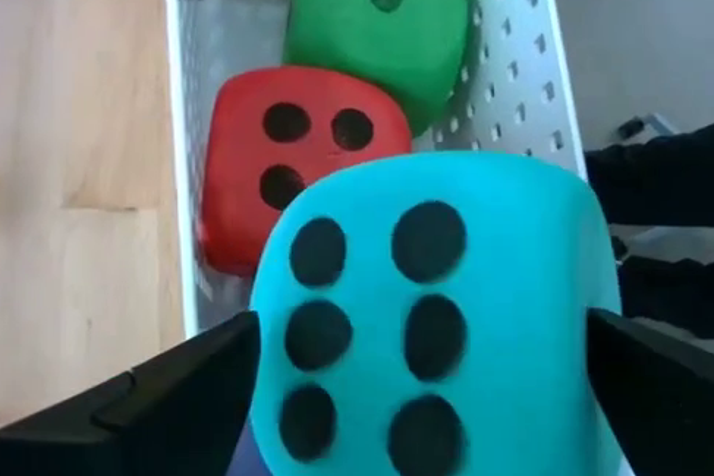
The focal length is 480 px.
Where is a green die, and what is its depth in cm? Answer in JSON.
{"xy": [377, 31], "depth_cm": 20.4}
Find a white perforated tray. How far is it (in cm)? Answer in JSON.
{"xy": [538, 79], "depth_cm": 19.1}
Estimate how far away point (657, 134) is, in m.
1.39
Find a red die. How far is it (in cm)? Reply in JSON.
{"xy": [296, 163], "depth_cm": 17.9}
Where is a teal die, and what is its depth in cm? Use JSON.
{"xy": [436, 330], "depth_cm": 9.3}
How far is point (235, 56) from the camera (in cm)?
26.5
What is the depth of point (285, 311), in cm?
11.1
